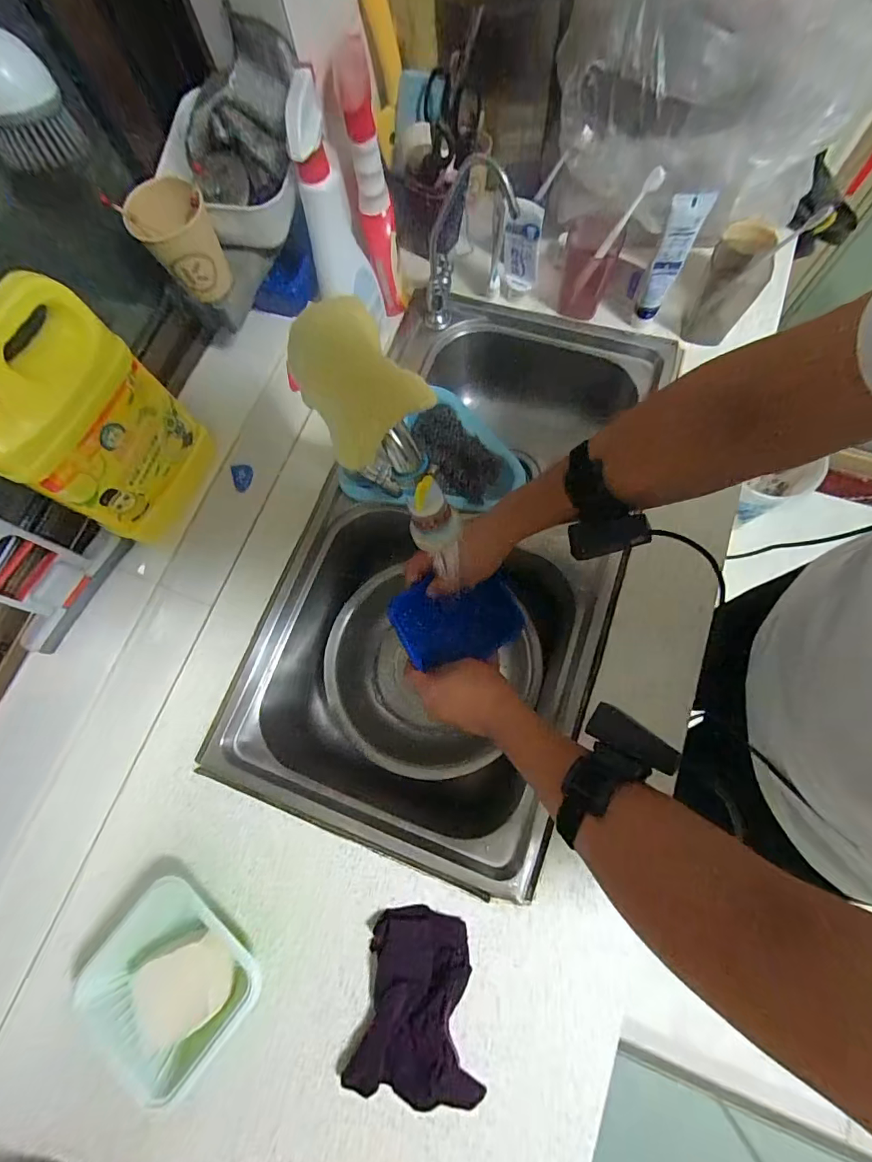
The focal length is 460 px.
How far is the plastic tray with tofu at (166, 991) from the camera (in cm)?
46.5
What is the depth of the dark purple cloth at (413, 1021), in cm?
46.4
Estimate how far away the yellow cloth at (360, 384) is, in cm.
33.7
